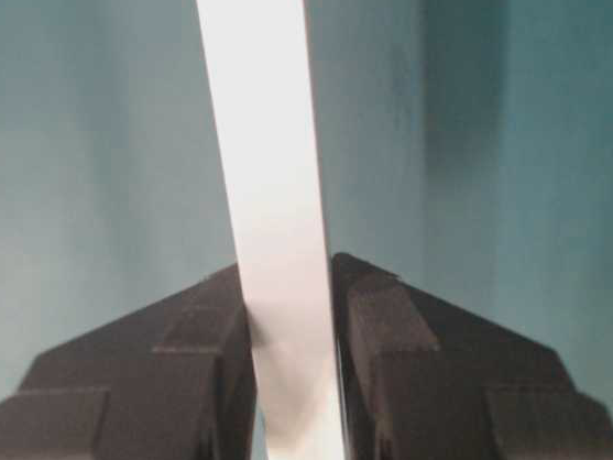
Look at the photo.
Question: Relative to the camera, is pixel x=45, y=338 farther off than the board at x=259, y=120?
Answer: yep

